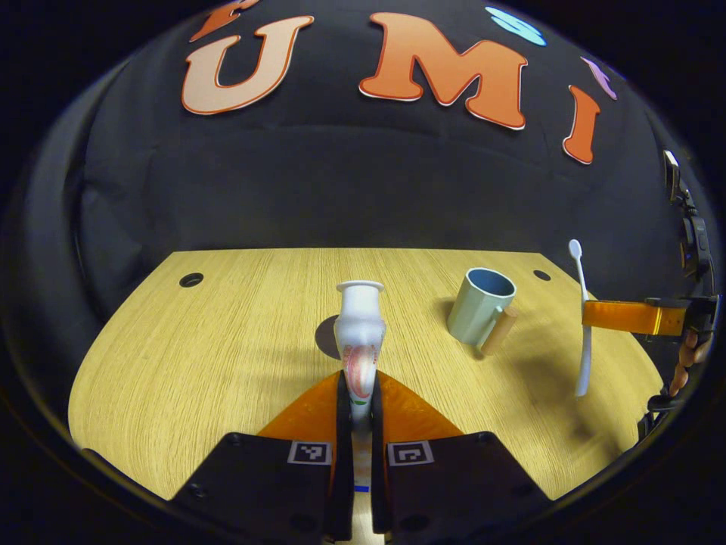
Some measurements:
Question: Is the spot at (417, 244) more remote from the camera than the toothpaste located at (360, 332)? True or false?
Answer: true

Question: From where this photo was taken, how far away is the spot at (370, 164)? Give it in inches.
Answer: 17.6

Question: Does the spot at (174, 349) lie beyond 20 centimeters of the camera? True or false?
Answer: true

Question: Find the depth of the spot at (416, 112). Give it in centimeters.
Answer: 37.6

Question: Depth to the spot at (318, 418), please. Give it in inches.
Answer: 3.4

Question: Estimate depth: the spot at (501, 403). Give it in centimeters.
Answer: 23.3

